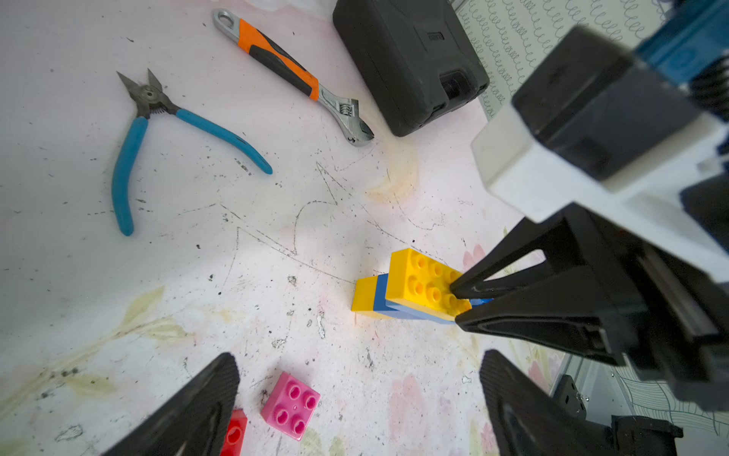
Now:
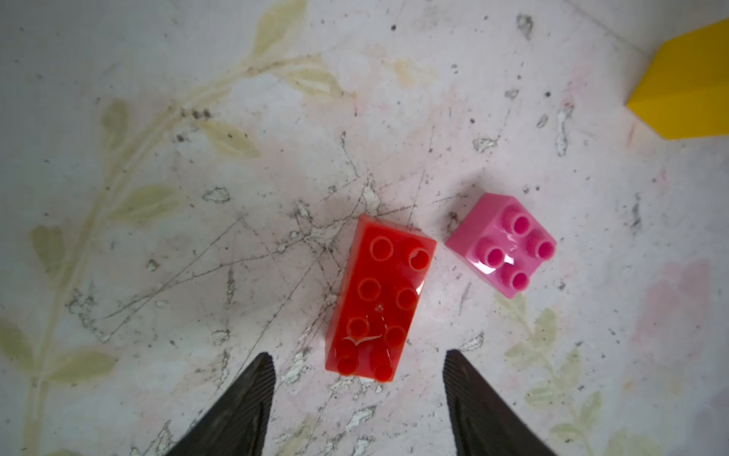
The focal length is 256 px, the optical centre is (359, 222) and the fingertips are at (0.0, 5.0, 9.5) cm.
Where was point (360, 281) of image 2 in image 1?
out of view
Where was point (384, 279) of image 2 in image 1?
out of view
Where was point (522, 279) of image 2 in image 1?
[302, 426]
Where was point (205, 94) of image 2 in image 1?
[76, 357]
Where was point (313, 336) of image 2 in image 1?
out of view
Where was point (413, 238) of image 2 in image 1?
[232, 420]
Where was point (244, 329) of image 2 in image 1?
out of view
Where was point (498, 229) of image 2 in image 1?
[285, 397]
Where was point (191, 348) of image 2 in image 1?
out of view
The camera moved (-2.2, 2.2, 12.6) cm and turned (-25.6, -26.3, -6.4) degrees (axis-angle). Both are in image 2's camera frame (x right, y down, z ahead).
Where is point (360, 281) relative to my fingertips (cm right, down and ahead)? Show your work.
In image 1: out of view, so can't triangulate
Depth: about 10.3 cm
Right of the camera: about 0.0 cm
Down from the camera: about 2.2 cm
From the fingertips = (right, down, depth) - fingertips = (0.0, 2.2, 10.3) - (0.0, 5.0, 9.5) = (0.0, -2.8, 0.8) cm
Between the fingers? no
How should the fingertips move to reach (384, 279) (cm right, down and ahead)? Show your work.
In image 1: out of view, so can't triangulate
Depth: about 10.6 cm
Right of the camera: about 1.1 cm
Down from the camera: about 2.2 cm
From the fingertips = (right, down, depth) - fingertips = (1.1, 2.2, 10.6) - (0.0, 5.0, 9.5) = (1.1, -2.8, 1.1) cm
Between the fingers? no
